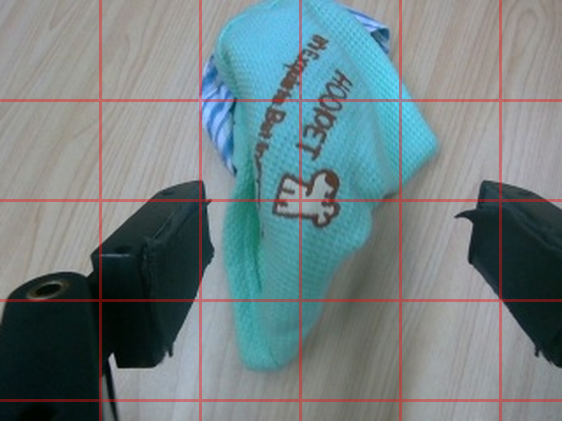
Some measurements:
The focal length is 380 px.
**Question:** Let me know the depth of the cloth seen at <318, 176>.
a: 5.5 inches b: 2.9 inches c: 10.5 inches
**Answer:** a

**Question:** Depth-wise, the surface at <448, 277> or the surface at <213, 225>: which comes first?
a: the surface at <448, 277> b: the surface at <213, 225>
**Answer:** a

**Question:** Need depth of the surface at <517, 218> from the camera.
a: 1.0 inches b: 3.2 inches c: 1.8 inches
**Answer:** b

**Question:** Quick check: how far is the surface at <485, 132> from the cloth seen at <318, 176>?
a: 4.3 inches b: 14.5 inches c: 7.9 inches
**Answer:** a

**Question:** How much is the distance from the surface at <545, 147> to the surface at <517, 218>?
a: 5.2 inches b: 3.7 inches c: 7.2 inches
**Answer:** a

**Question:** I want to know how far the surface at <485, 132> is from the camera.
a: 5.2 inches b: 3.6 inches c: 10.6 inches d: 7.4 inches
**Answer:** d

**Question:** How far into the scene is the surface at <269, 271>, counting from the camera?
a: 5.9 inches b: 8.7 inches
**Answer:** a

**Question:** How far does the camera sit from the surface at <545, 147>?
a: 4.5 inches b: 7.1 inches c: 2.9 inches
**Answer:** b

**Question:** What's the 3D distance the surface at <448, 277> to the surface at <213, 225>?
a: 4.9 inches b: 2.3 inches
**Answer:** a

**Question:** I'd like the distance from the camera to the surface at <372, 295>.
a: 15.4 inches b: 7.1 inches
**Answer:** b

